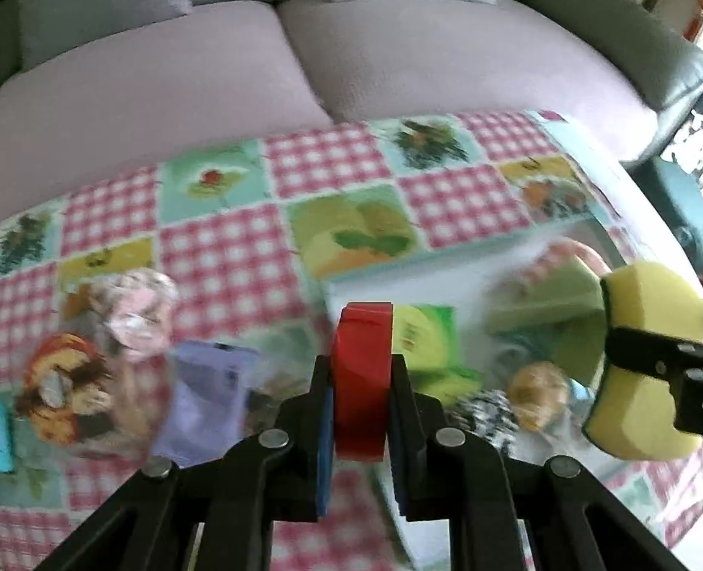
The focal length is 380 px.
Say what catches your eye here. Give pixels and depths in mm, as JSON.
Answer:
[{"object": "sofa", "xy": [172, 93], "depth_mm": 444}, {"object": "purple packet", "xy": [203, 401], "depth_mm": 251}, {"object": "red tape roll", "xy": [361, 401], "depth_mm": 105}]

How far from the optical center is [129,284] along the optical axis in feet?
0.91

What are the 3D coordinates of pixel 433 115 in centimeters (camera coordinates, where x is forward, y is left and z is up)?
(44.0, -10.4, 21.5)

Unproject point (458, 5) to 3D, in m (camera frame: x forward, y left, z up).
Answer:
(0.642, -0.238, 0.616)

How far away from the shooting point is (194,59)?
0.49 m

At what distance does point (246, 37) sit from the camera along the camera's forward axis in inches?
21.42

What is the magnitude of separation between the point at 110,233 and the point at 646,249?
0.60m

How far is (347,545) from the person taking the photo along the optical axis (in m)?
0.22

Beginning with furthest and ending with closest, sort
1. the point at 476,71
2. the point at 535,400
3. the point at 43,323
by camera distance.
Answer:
the point at 476,71 > the point at 43,323 > the point at 535,400

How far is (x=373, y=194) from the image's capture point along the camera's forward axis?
0.37m

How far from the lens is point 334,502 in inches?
9.42

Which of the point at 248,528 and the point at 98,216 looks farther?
the point at 98,216

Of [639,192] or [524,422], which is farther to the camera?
[639,192]

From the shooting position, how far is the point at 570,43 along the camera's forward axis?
2.082 feet

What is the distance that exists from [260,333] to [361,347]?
0.20m

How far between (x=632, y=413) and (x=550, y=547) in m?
0.11

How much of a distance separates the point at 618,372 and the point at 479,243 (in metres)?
0.19

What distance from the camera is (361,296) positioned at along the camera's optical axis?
1.017 feet
